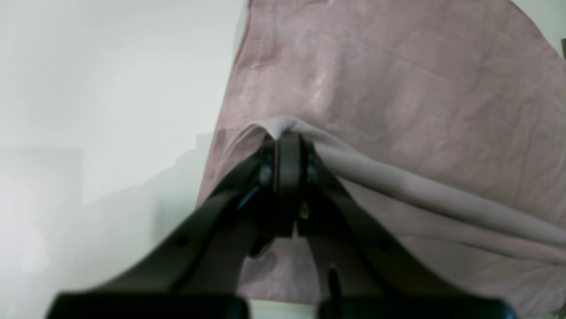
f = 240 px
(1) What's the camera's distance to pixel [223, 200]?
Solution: From the viewpoint of this photo, pixel [223, 200] is 77 millimeters away.
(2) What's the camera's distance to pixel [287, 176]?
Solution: From the viewpoint of this photo, pixel [287, 176] is 93 millimeters away.
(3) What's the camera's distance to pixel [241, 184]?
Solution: From the viewpoint of this photo, pixel [241, 184] is 86 millimeters away.
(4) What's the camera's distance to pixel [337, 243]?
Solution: From the viewpoint of this photo, pixel [337, 243] is 74 millimeters away.
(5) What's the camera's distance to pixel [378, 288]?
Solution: From the viewpoint of this photo, pixel [378, 288] is 53 millimeters away.
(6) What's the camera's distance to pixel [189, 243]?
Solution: From the viewpoint of this photo, pixel [189, 243] is 62 millimeters away.
